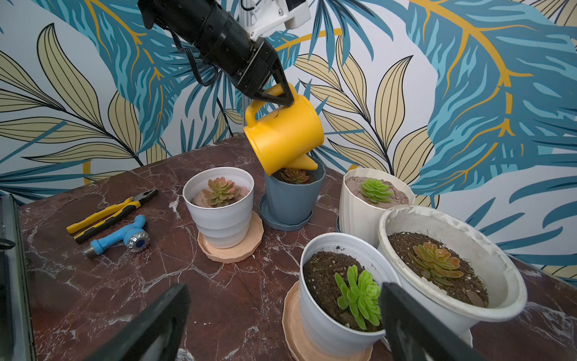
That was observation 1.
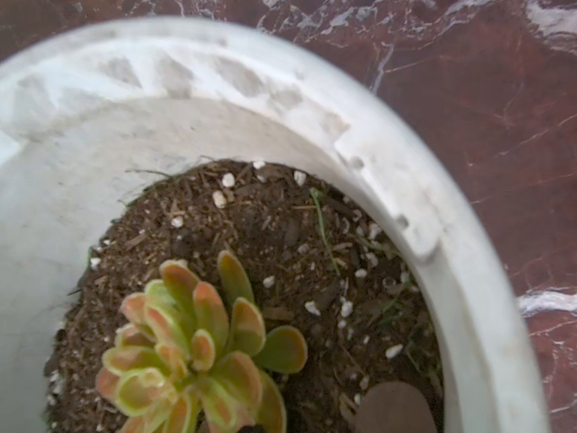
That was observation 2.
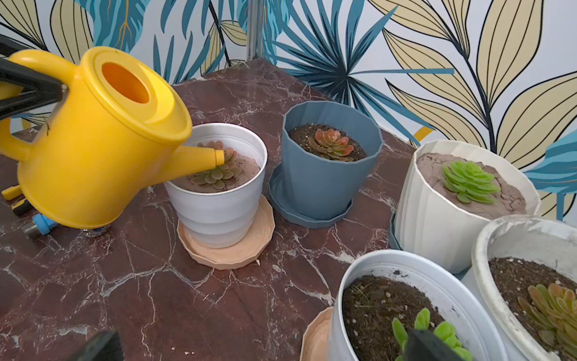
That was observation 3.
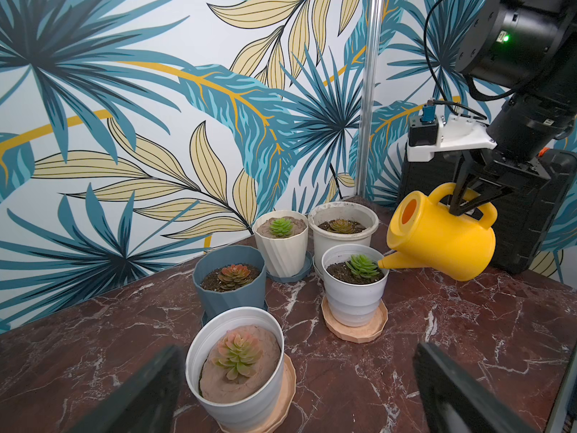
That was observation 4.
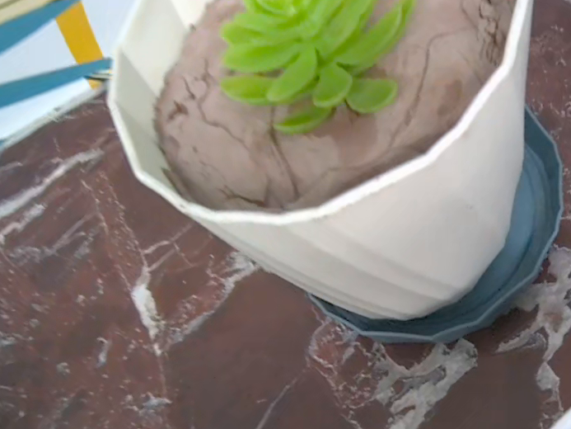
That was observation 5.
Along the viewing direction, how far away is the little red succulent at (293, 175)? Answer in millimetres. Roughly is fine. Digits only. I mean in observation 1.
425
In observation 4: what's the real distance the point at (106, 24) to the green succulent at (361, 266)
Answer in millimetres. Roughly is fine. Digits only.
668
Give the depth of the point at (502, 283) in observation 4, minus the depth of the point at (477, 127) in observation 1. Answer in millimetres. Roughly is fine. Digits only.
108
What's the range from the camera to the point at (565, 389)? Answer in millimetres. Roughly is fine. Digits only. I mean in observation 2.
147
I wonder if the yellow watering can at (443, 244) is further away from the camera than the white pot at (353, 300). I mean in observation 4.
no
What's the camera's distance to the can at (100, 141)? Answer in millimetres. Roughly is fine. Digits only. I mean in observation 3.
207
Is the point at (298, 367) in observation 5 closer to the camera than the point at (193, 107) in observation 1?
yes
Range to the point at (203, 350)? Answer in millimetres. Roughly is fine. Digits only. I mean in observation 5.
300
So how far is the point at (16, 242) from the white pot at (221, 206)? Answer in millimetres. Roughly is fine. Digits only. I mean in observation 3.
294
